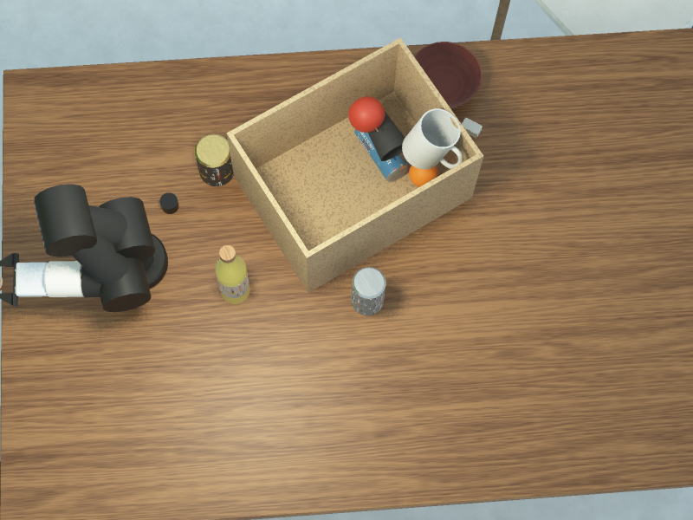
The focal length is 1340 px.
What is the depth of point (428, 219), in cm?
275.1
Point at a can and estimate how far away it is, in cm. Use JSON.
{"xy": [214, 159], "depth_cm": 269.3}
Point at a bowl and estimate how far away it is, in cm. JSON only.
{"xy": [451, 71], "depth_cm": 288.2}
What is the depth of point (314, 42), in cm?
393.0
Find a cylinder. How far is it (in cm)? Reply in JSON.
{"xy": [169, 203], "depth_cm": 274.9}
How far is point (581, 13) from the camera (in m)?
3.454
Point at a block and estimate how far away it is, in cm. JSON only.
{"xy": [471, 127], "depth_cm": 282.2}
